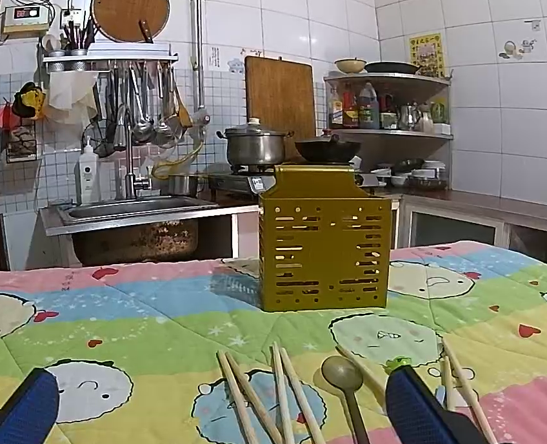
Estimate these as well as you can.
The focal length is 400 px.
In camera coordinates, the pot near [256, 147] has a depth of 1.58 meters.
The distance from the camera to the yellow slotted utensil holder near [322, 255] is 0.45 meters.
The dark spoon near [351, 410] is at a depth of 0.26 meters.
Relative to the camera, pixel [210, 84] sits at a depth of 1.84 meters.
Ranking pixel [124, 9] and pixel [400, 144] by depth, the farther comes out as pixel [400, 144].
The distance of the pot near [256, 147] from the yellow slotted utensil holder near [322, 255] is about 1.19 meters.
